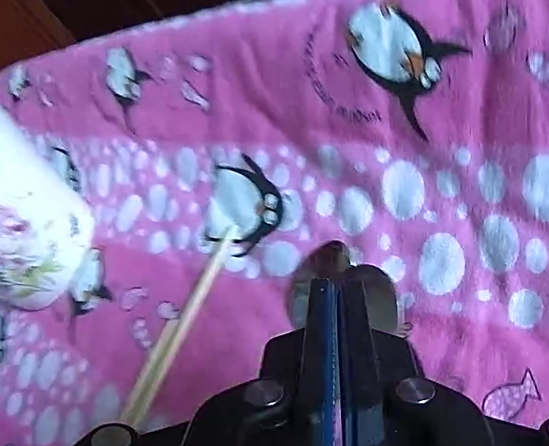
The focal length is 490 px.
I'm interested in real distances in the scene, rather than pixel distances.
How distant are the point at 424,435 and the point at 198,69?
0.239 metres

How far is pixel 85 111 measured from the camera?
1.128ft

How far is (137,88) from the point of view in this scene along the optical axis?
300 millimetres

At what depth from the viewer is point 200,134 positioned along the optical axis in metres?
0.274

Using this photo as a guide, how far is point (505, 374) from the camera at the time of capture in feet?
0.496

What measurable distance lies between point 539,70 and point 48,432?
0.303 m

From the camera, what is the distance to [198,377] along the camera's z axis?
21.4 cm

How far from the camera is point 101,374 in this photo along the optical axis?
0.799 feet

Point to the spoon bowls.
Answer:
[387,306]

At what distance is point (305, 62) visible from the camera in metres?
0.221

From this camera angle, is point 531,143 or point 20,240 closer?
point 531,143

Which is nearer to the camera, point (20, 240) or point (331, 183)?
point (331, 183)

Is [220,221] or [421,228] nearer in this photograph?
[421,228]

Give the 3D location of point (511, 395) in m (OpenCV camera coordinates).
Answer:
(0.079, 0.061, 0.146)

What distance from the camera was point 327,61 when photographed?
0.704ft

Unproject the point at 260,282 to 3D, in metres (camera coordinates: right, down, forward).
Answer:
(-0.007, 0.028, 0.225)

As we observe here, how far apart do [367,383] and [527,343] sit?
0.099 metres

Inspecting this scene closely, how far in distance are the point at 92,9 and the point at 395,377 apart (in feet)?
4.539
